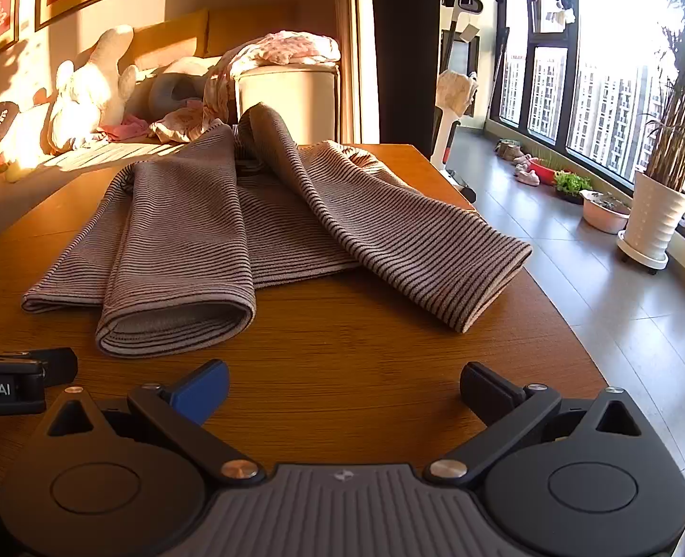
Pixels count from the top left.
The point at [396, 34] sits 1050mm from the camera.
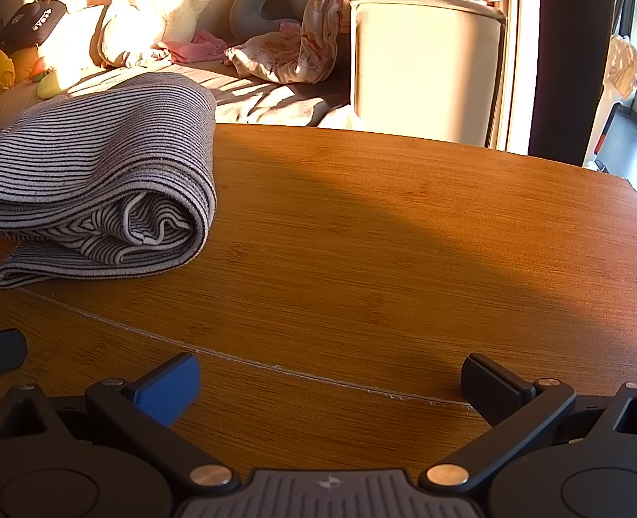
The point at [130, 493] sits 47mm from the camera.
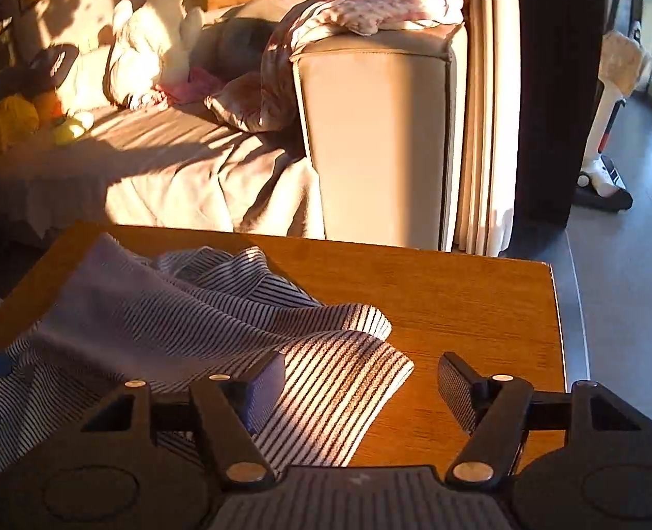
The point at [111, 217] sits 928mm from the camera.
